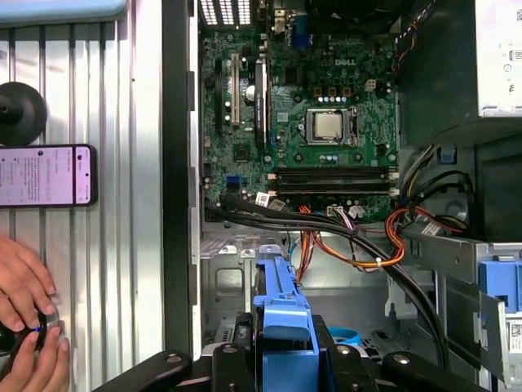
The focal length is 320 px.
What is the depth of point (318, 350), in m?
0.114
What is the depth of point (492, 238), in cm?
38.5
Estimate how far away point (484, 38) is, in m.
0.268
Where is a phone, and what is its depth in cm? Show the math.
Pixel: (41, 175)
Edges: (47, 145), (49, 207)
Size in pixels = sqrt((49 - 47)^2 + (207 - 145)^2) = 62 px
Real size ≈ 7.9 cm
Distance = focal length * real size / size in pixels = 320 * 7.9 / 62 = 40.8 cm
